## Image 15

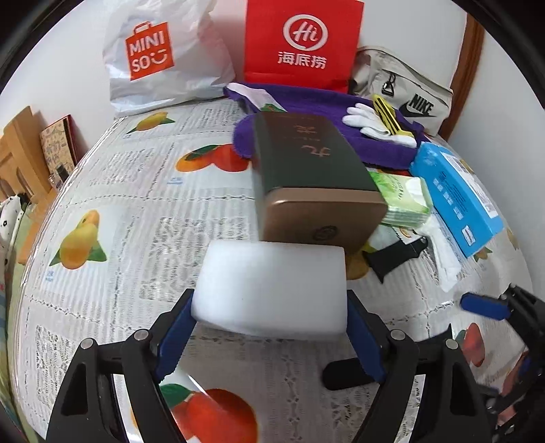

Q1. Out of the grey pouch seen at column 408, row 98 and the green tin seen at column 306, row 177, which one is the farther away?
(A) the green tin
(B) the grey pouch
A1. B

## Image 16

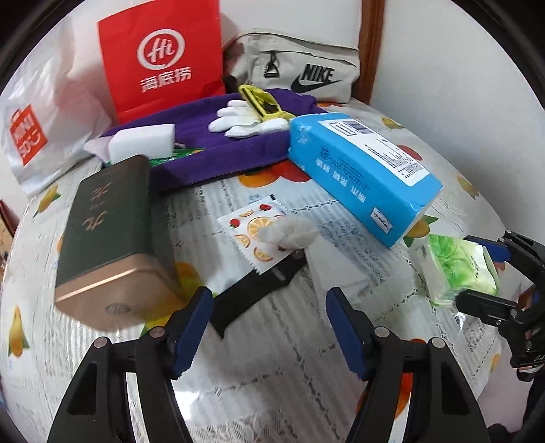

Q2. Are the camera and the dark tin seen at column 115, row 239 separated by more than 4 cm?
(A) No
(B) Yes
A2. B

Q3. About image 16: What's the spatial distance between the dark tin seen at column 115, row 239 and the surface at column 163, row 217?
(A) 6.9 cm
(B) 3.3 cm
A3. A

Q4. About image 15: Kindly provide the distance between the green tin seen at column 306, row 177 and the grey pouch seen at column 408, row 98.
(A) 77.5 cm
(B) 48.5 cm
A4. B

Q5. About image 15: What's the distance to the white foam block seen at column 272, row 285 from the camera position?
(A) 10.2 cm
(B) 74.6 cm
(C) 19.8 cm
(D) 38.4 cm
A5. A

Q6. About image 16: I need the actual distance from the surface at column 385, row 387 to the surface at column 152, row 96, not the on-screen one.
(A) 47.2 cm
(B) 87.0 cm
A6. A

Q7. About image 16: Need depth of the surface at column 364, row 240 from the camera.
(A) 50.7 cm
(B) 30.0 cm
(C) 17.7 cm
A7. C

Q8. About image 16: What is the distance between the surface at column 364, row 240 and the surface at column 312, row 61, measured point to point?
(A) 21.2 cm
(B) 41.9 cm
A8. B

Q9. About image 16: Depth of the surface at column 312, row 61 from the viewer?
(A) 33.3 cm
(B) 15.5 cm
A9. A

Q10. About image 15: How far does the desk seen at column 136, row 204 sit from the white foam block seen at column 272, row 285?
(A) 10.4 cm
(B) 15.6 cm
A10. B

